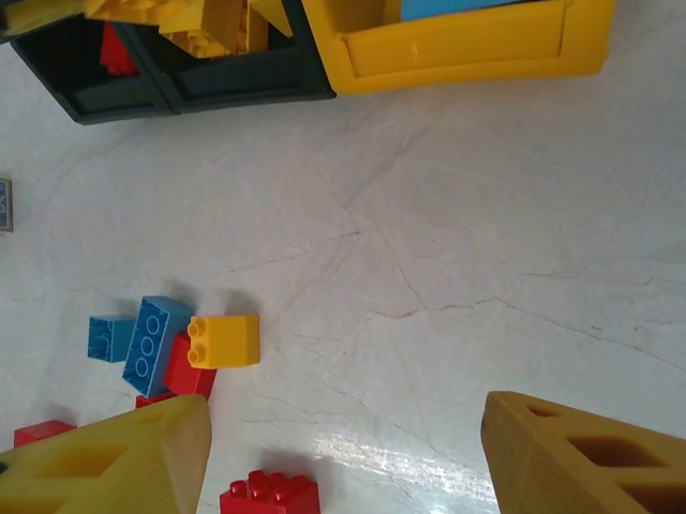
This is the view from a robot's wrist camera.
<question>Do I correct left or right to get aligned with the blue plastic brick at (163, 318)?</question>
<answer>left</answer>
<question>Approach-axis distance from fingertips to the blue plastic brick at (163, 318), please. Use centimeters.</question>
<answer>17.5 cm</answer>
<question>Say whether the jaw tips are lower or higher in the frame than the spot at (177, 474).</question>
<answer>higher</answer>
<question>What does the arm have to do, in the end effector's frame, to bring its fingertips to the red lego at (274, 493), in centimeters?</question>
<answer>left: 3.6 cm, down: 14.2 cm, forward: 7.9 cm</answer>
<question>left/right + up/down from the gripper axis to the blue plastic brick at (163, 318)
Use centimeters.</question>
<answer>left: 12.4 cm, down: 9.4 cm</answer>
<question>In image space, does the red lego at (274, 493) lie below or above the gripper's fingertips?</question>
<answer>below</answer>
